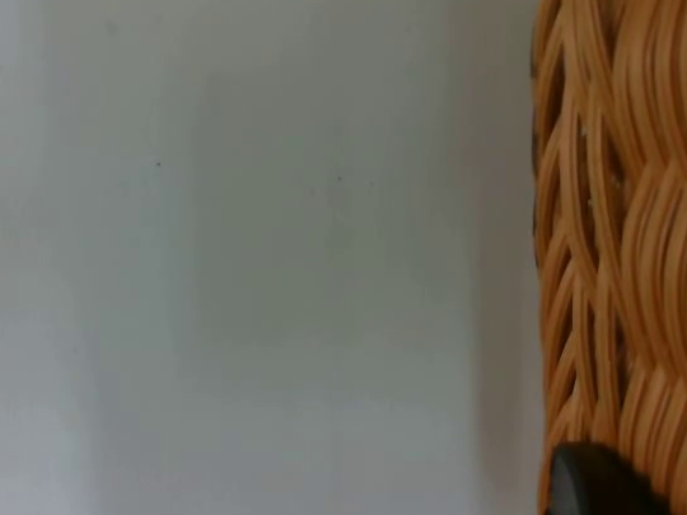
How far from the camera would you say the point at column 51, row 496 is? about 18.5 centimeters
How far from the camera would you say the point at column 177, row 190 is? about 19.1 centimeters
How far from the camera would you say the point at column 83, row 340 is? about 18.5 centimeters
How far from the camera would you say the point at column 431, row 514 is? about 23.2 centimeters
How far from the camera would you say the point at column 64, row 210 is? about 18.1 centimeters
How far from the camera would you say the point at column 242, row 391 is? about 20.3 centimeters
